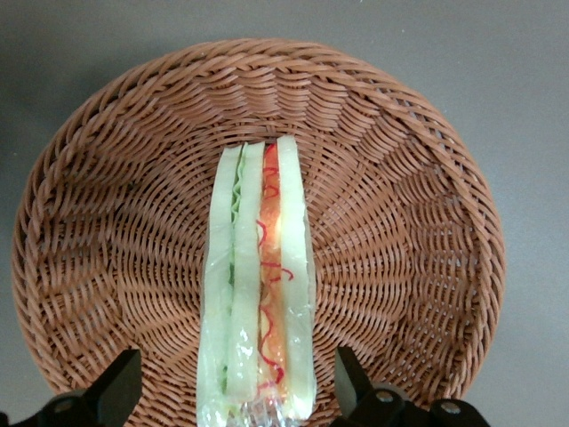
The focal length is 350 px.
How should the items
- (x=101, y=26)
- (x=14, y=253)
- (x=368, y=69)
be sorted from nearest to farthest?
(x=368, y=69) < (x=14, y=253) < (x=101, y=26)

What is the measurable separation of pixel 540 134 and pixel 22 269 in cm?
34.8

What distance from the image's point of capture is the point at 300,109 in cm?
21.0

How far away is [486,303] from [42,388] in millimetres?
340

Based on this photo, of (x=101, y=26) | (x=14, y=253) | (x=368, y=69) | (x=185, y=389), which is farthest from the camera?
(x=185, y=389)

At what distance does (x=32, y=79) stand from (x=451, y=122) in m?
0.28

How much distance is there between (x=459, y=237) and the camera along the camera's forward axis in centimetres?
20.9

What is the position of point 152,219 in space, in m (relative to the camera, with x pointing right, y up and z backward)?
(-0.092, -0.001, -0.236)

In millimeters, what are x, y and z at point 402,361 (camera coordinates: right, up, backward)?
(84, -104, -249)

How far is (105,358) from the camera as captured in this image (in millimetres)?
242

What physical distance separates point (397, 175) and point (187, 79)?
140 mm

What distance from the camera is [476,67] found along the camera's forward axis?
0.23 m

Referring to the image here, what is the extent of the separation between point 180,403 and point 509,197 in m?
0.29

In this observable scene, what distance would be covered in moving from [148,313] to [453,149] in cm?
23.0

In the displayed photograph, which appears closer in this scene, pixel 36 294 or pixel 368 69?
pixel 368 69

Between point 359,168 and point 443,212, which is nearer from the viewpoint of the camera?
point 443,212

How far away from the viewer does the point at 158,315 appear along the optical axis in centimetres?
25.2

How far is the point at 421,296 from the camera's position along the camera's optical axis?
0.801 ft

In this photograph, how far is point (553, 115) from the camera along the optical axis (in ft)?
0.78

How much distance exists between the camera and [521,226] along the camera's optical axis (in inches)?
10.10

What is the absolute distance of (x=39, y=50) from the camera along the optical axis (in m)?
0.22

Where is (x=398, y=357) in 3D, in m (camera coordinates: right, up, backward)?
(0.082, -0.103, -0.253)

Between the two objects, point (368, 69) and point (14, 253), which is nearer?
point (368, 69)
